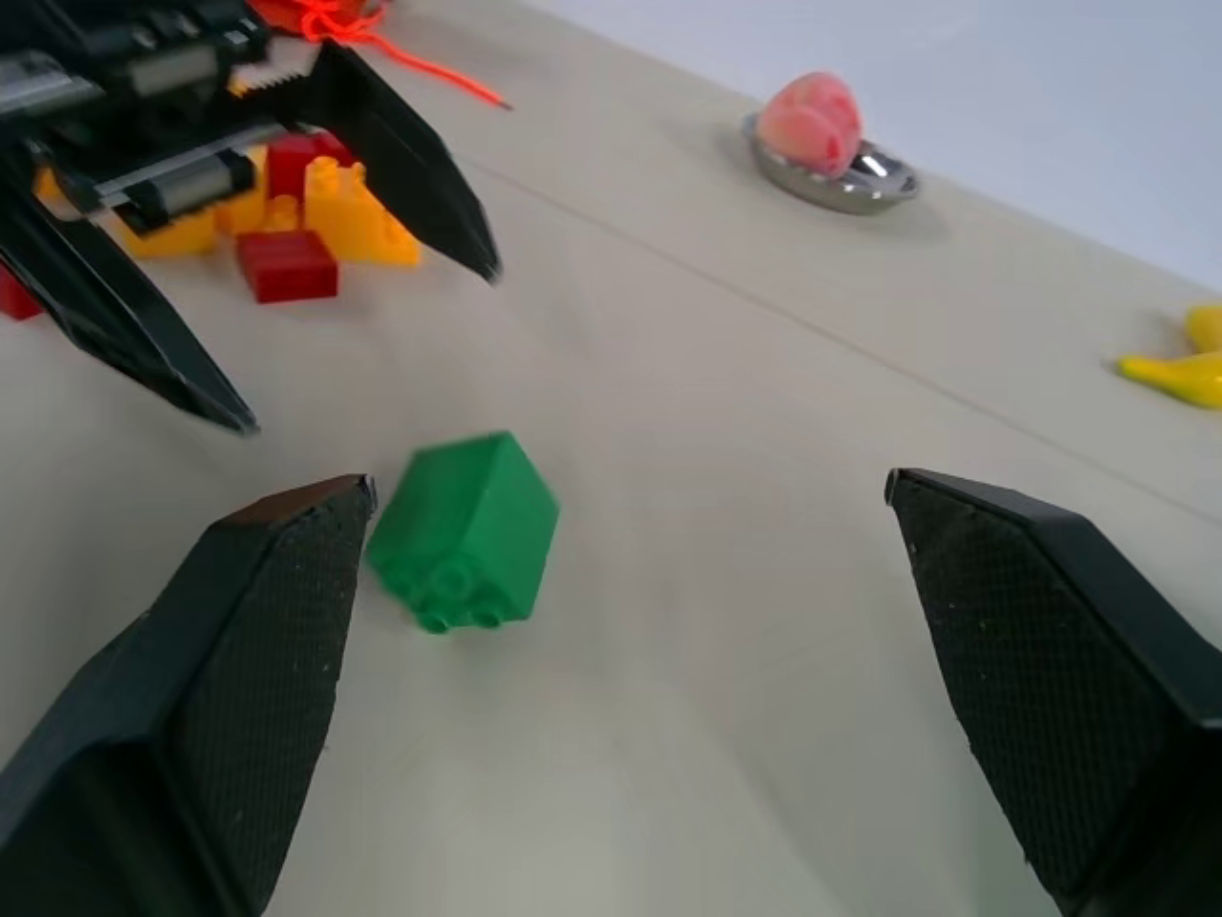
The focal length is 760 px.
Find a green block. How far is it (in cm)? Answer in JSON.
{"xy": [461, 543], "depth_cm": 17.3}
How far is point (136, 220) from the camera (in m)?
0.180
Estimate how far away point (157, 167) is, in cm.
17.4
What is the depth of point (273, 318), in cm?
28.3
